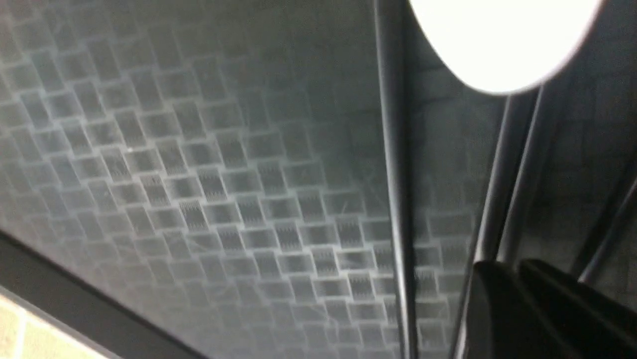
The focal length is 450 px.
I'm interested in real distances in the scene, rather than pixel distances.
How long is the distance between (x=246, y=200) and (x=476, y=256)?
0.076 m

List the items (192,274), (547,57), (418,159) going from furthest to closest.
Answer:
1. (192,274)
2. (418,159)
3. (547,57)

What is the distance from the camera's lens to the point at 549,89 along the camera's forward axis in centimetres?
11.8

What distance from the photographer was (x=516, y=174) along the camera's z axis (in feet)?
0.426

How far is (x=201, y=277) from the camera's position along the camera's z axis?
169mm

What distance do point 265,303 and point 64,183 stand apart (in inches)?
3.31

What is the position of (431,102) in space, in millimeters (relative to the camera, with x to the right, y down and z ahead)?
(31, -22, 125)

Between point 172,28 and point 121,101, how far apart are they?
0.101 feet

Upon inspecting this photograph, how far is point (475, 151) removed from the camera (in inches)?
5.09

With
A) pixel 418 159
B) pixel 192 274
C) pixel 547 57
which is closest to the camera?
pixel 547 57

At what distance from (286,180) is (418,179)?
1.63 inches

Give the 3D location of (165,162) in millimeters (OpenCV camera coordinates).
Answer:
(-50, -7, 149)

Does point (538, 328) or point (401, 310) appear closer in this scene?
point (538, 328)

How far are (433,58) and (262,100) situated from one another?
0.164ft

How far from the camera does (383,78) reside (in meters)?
0.124

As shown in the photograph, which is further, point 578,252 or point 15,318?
point 15,318

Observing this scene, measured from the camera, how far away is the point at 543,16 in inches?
3.14

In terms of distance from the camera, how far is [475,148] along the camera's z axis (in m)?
0.129

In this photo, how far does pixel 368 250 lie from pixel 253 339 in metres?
0.065

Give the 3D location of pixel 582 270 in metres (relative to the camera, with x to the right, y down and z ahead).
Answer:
(0.081, 0.027, 0.139)

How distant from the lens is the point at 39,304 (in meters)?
0.180

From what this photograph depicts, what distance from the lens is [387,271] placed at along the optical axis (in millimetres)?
152
